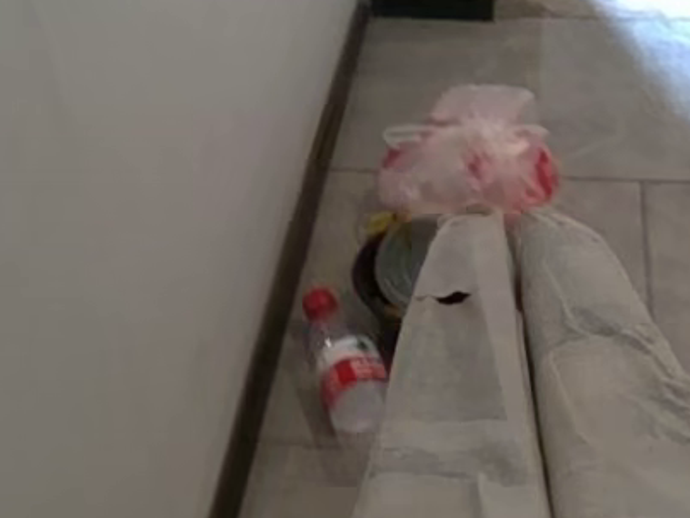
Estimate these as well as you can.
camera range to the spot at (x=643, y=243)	117.2 cm.
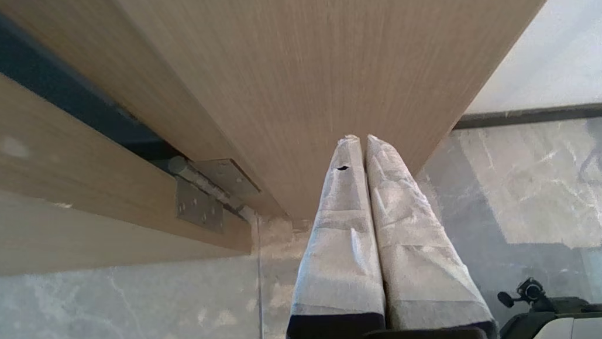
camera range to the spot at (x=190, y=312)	66.3 cm.
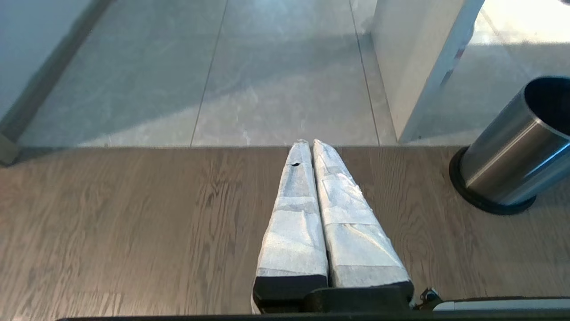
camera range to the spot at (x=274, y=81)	111.1 cm.
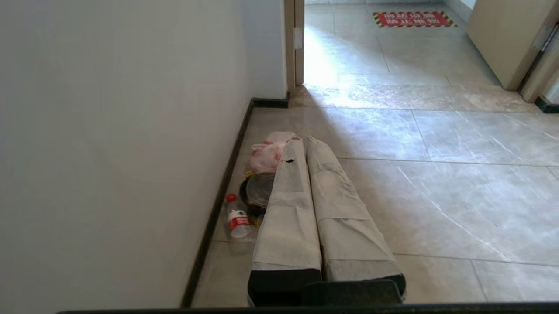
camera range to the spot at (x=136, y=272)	52.5 cm.
